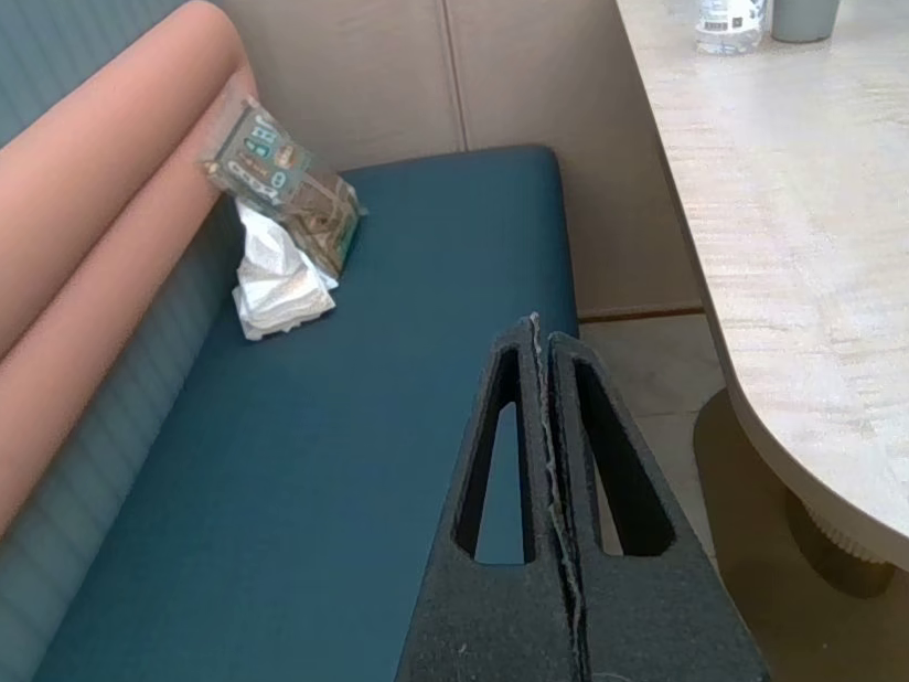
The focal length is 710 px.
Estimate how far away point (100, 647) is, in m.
0.669
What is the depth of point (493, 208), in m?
1.217
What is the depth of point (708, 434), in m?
1.349
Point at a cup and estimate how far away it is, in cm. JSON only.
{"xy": [795, 14], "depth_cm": 73.8}
